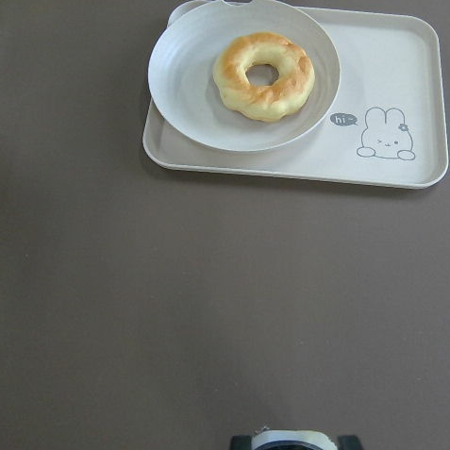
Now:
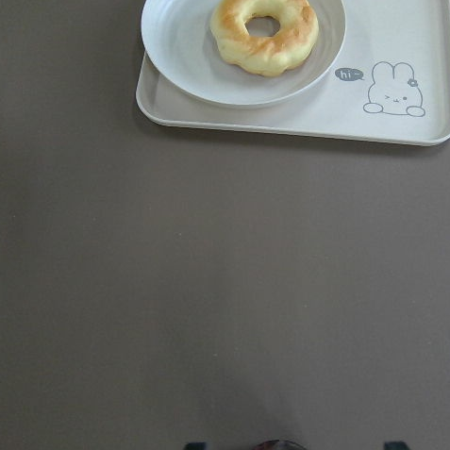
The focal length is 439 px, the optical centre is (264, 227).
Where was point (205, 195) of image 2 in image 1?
[207, 236]
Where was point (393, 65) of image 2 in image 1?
[385, 111]
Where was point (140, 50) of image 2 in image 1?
[146, 96]
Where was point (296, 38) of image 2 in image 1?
[293, 87]
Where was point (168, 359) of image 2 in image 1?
[172, 395]
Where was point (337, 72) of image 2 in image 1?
[332, 117]
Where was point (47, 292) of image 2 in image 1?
[58, 330]
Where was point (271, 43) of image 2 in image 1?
[270, 92]
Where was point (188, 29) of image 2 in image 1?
[192, 76]
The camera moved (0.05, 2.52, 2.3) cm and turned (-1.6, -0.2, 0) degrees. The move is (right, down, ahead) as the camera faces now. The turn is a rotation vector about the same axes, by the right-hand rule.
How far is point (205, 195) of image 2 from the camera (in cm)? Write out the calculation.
Match in image 1: (207, 236)
Lens distortion: small
With the camera's turn undone = (207, 236) rotated by (1.6, 0.2, 0) degrees = (209, 224)
Shift in y = 224 - 195 = 29 px
Pixels from centre = 224 - 227 = -3 px
Depth = (focal length · move down - pixels from centre · move ahead) / shift = (439 · 2.52 - (-3) · 2.3) / 29 = (1106.28 - (-6.9)) / 29 = 1113.18 / 29 = 38.4 cm
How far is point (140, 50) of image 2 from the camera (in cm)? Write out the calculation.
Match in image 1: (146, 96)
Lens distortion: small
With the camera's turn undone = (146, 96) rotated by (1.6, 0.2, 0) degrees = (147, 83)
Shift in y = 83 - 50 = 33 px
Pixels from centre = 83 - 227 = -144 px
Depth = (focal length · move down - pixels from centre · move ahead) / shift = (439 · 2.52 - (-144) · 2.3) / 33 = (1106.28 - (-331.2)) / 33 = 1437.48 / 33 = 43.6 cm
